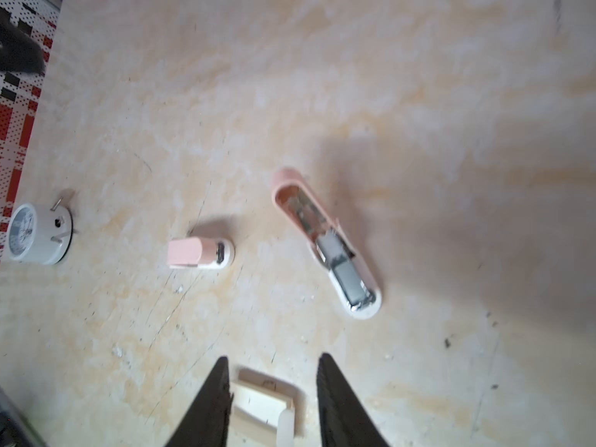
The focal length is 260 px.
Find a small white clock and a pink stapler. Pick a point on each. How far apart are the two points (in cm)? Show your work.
Small white clock: pixel (41, 226), depth ≈ 36.1 cm
Pink stapler: pixel (333, 252), depth ≈ 18.5 cm
Offset in the image plane ≈ 36.7 cm
Depth offset = 36.1 - 18.5 = 17.6 cm
Straight-line distance = sqrt(offset in the image plane^2 + depth offset^2) = sqrt(36.7^2 + 17.6^2) = 40.7 cm
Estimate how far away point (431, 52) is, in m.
0.190
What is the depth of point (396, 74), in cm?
19.9
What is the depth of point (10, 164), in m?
0.553
